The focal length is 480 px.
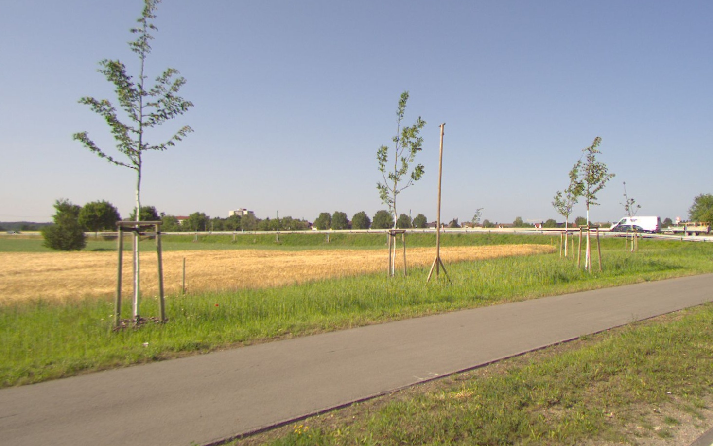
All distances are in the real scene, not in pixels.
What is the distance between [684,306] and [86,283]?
16.1 m

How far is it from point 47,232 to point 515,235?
58.1m

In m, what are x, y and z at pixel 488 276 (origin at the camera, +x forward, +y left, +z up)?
(14.90, -4.18, -1.61)

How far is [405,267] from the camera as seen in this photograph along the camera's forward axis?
22.5 metres

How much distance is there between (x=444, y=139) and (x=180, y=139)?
24.2 ft

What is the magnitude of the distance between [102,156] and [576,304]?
960 cm

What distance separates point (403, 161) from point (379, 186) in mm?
1443

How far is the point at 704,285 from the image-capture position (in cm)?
1282

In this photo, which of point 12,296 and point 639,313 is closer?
point 639,313

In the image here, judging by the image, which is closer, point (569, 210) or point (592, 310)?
point (592, 310)

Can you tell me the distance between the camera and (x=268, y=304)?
33.8ft

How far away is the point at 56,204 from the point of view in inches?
2496

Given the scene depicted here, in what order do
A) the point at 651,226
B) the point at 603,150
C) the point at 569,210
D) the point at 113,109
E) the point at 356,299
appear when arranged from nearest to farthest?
the point at 113,109 < the point at 356,299 < the point at 603,150 < the point at 569,210 < the point at 651,226

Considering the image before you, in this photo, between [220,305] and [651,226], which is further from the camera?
[651,226]

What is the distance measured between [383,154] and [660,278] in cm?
1015

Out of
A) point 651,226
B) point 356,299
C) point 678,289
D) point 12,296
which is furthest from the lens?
point 651,226

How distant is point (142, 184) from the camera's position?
8.83m

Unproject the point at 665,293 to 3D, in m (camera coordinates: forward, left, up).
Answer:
(11.59, -7.76, -1.69)

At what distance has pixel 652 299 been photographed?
33.8 feet

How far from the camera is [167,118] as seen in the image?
908 centimetres

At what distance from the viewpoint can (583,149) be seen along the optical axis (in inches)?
686

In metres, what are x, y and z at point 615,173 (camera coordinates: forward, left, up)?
(17.91, -9.99, 1.82)

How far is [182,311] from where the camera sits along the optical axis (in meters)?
9.35
